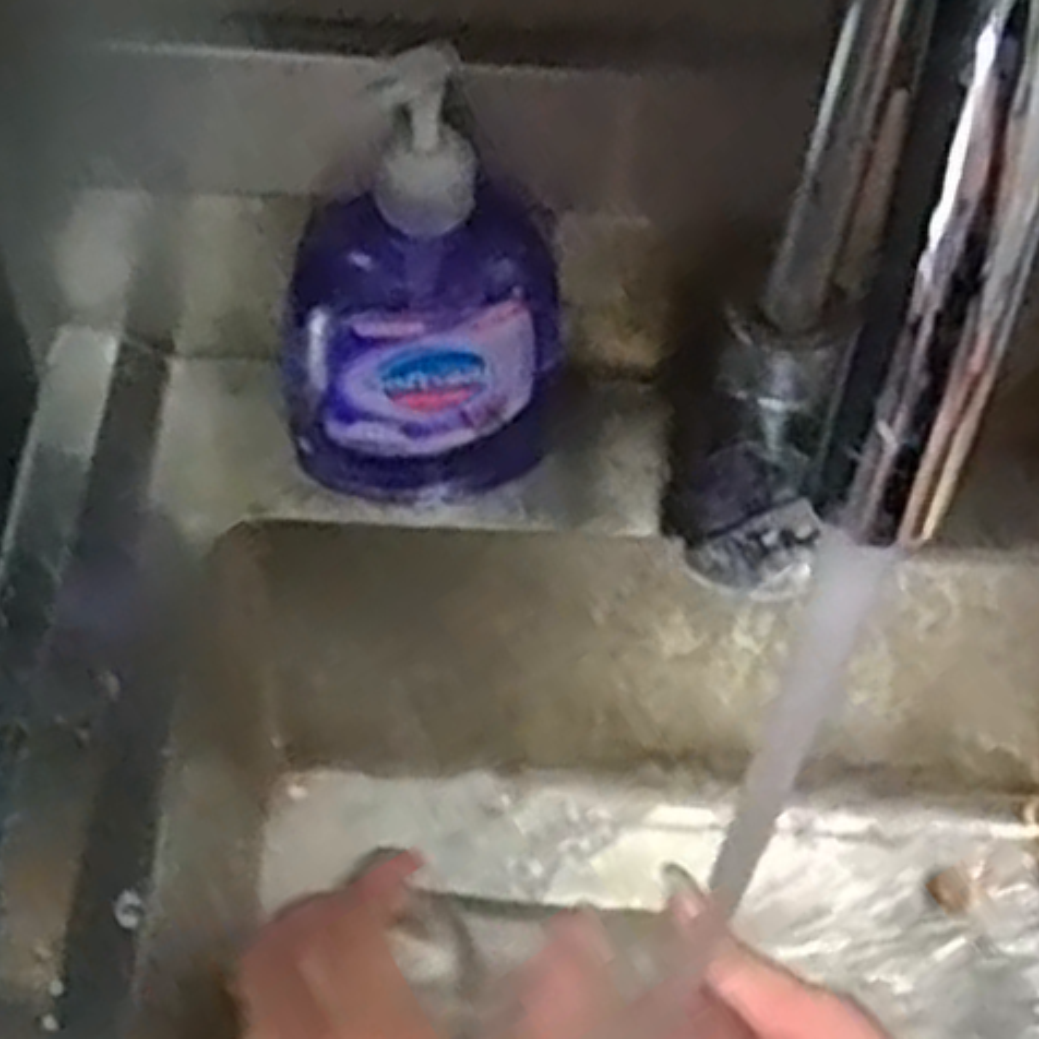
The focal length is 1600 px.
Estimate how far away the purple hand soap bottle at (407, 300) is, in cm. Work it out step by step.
Endpoints: (424, 44), (421, 499)
Physical size ~ 15.4 cm
Size in the image = sqrt((424 - 421)**2 + (499 - 44)**2) = 455 px
Depth = focal length * physical size / size in the image = 1600 * 15.4 / 455 = 54.2 cm
